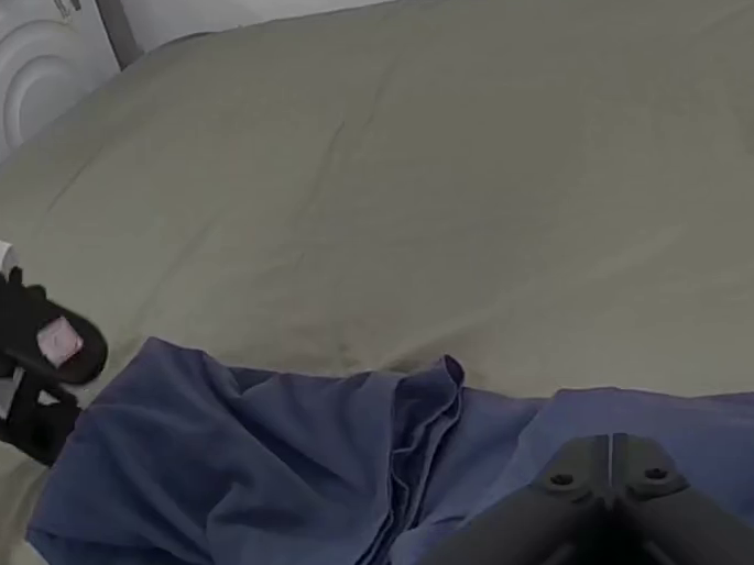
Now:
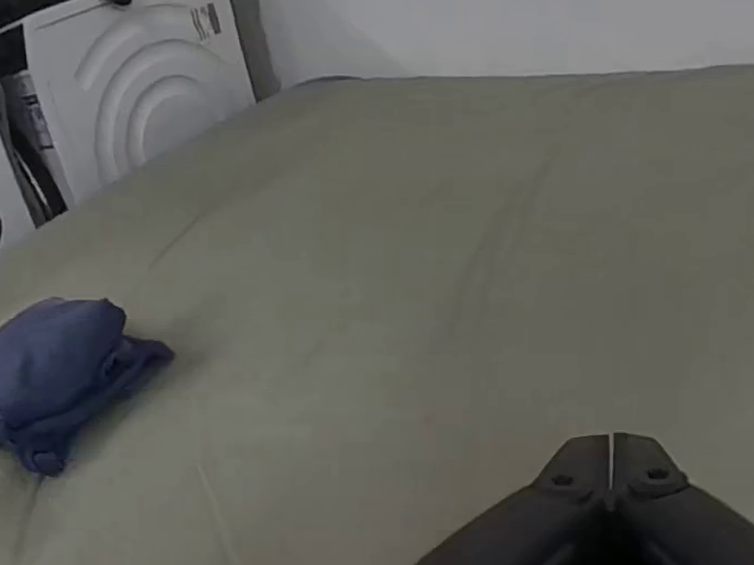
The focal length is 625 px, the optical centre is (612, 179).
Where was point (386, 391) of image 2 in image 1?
[263, 251]
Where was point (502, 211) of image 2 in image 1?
[355, 104]
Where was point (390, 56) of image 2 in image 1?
[244, 7]
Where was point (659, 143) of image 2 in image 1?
[496, 33]
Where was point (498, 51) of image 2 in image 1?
out of view
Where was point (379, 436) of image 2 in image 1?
[259, 284]
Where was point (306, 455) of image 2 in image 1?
[198, 314]
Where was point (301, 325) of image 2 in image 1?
[184, 223]
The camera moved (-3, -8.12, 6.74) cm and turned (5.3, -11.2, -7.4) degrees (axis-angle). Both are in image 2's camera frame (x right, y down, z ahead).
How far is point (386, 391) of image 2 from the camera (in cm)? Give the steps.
Same point in image 1: (263, 251)
Lens distortion: too large to triangulate
Depth by eye ≈ 40.7 cm
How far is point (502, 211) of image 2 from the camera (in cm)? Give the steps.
Same point in image 1: (355, 104)
Lens distortion: too large to triangulate
Depth by eye ≈ 63.8 cm
